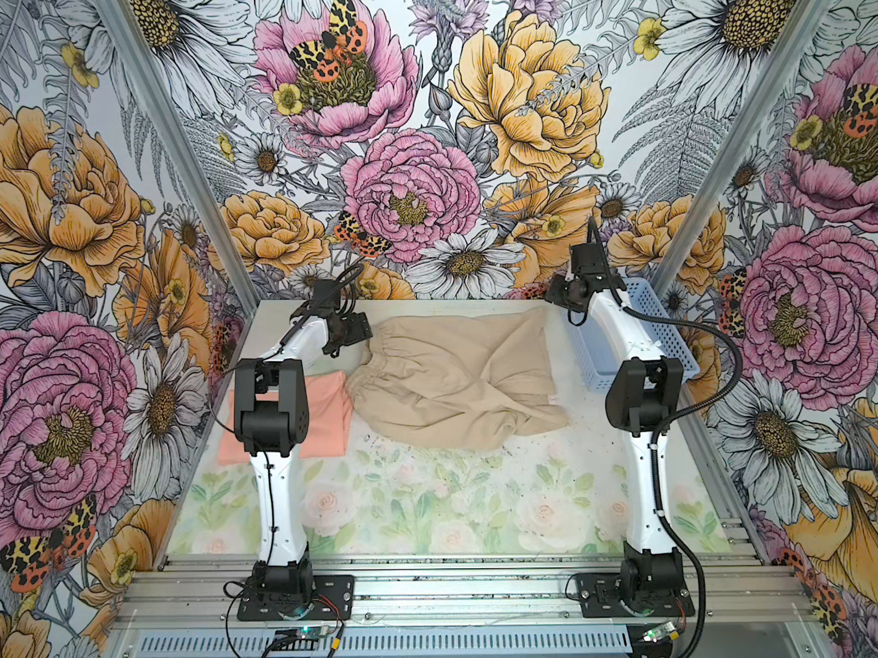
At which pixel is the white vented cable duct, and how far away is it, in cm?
(386, 643), 71.8 cm
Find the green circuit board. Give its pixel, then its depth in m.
(302, 638), 0.729 m
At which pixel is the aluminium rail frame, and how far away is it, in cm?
(166, 590), 81.1 cm
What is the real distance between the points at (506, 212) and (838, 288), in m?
0.65
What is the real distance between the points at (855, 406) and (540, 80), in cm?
79.5
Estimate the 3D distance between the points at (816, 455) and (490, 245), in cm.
80.2
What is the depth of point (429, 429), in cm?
95.6
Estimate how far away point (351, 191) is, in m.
1.00
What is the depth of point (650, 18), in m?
0.76
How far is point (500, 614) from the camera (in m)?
0.75
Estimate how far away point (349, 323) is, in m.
0.98
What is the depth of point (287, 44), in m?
0.78
